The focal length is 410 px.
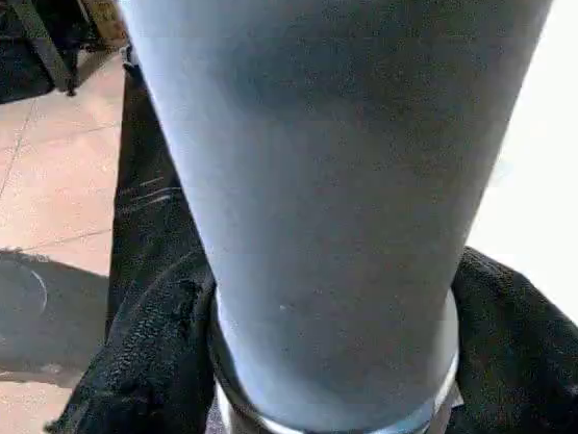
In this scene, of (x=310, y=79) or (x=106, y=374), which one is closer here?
(x=310, y=79)

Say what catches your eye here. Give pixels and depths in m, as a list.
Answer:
- leg (327, 158): 0.043 m

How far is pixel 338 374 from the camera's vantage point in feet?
0.217

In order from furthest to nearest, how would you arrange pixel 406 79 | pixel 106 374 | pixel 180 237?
pixel 180 237 > pixel 106 374 > pixel 406 79

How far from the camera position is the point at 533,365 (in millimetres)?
64

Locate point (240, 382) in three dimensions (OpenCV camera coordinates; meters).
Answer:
(-0.009, 0.031, 0.076)

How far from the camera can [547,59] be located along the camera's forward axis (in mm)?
240

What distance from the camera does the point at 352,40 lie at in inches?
1.43

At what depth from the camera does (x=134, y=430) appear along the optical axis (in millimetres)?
55

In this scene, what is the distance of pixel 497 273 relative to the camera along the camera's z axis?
3.15 inches

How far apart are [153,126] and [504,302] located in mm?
211

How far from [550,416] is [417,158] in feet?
0.156

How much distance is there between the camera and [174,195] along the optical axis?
0.640 ft

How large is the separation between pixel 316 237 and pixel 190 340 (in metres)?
0.034

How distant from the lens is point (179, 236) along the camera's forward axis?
178 mm

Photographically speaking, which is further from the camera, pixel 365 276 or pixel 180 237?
pixel 180 237

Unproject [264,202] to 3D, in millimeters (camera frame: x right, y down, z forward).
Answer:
(-3, -2, 48)
